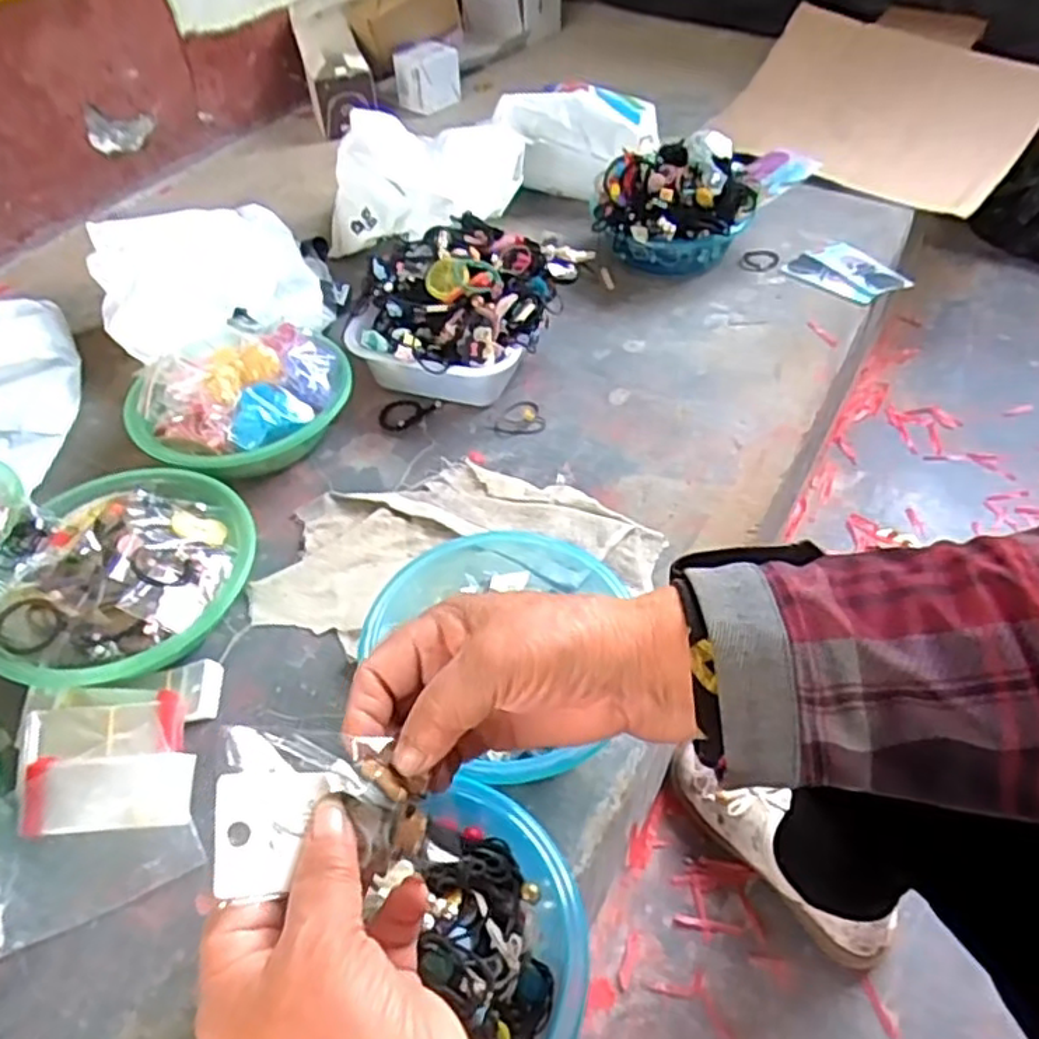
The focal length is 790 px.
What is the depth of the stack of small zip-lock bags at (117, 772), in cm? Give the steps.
Edges: (20, 763), (194, 763)
Real size ≈ 13.9 cm
Size in pixels = 194 - 20 = 174 px
Depth = focal length * real size / size in pixels = 790 * 13.9 / 174 = 63.1 cm
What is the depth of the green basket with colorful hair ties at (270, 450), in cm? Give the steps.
Edges: (124, 402), (348, 401)
Real size ≈ 25.4 cm
Size in pixels = sqrt((348 - 124)^2 + (402 - 401)^2) = 224 px
Depth = focal length * real size / size in pixels = 790 * 25.4 / 224 = 89.6 cm
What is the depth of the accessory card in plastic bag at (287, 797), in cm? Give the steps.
Edges: (214, 817), (424, 817)
Real size ≈ 7.7 cm
Size in pixels = 424 - 214 = 210 px
Depth = focal length * real size / size in pixels = 790 * 7.7 / 210 = 29.0 cm
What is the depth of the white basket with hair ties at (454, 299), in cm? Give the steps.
Edges: (368, 258), (550, 315)
Real size ≈ 23.2 cm
Size in pixels = sqrt((550 - 368)^2 + (315 - 258)^2) = 191 px
Depth = focal length * real size / size in pixels = 790 * 23.2 / 191 = 96.0 cm
